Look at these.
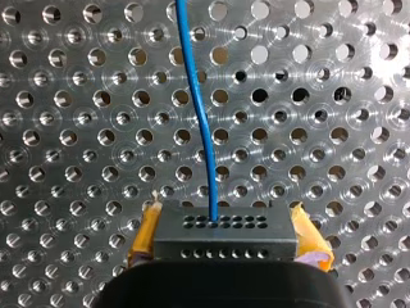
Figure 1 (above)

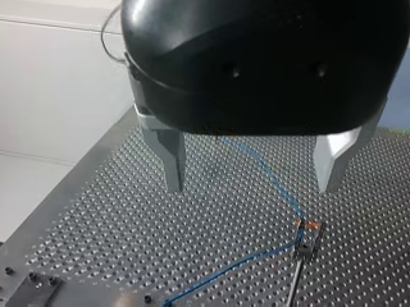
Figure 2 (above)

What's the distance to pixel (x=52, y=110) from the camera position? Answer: 1.821 m
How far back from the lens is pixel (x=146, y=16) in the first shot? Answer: 0.187 m
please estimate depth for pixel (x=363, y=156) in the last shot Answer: 0.905 m
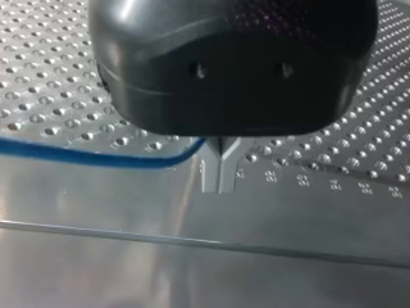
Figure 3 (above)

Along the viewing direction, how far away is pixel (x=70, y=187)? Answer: 0.191 m
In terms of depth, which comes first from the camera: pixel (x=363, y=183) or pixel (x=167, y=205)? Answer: pixel (x=167, y=205)
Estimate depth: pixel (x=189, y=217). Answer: 0.192 m
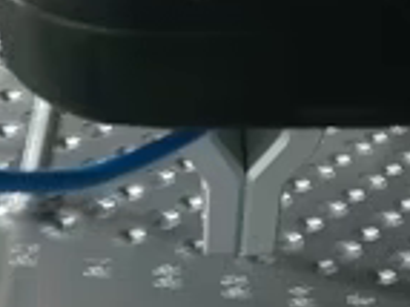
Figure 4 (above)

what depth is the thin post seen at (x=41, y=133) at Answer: 0.235 m
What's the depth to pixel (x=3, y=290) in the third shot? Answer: 0.144 m
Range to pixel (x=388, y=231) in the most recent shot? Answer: 0.290 m
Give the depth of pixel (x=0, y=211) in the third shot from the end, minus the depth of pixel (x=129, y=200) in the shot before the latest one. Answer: 1.511 m
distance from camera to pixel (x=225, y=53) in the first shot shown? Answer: 0.189 m
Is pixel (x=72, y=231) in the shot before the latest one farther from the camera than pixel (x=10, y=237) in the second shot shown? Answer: no
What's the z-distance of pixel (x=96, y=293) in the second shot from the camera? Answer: 0.555 m
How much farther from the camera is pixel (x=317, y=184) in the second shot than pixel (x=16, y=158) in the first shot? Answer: 0.588 m
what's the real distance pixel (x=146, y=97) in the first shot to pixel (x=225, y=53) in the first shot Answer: 0.048 m
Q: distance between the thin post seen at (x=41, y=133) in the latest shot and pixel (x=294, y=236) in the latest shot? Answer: 0.088 m
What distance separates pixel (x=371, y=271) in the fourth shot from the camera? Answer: 0.270 m
